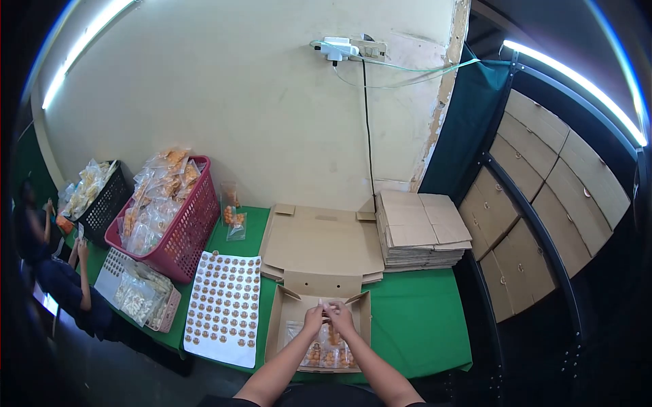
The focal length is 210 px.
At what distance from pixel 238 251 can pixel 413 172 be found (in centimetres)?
85.9

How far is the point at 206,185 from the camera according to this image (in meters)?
0.790

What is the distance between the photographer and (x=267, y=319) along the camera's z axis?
25.46 inches

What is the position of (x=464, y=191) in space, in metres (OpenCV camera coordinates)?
(0.641, -0.027, 0.861)

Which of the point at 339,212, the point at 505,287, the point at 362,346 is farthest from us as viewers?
the point at 339,212

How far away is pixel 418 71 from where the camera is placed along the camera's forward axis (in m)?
0.572

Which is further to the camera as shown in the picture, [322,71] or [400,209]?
[400,209]

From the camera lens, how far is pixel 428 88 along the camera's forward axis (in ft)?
2.008

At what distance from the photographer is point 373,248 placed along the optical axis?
865 mm

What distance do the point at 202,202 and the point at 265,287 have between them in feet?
1.454

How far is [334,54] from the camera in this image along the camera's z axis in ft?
1.692

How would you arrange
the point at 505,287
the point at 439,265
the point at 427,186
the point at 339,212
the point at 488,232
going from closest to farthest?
the point at 505,287, the point at 488,232, the point at 439,265, the point at 427,186, the point at 339,212

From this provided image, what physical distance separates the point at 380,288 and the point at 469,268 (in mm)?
426

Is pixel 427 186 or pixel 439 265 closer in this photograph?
pixel 439 265

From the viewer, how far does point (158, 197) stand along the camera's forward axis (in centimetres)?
65.8

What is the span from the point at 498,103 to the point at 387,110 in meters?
0.461

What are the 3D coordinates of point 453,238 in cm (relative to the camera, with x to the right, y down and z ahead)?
(51.6, 17.3, 76.1)

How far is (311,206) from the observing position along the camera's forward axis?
1.022 metres

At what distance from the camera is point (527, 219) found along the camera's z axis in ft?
1.578

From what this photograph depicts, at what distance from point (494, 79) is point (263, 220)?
3.864 ft

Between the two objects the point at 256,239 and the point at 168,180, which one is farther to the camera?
the point at 256,239

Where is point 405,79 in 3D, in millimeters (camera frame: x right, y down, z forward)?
(253, -400, 595)

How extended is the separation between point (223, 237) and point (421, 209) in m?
0.933
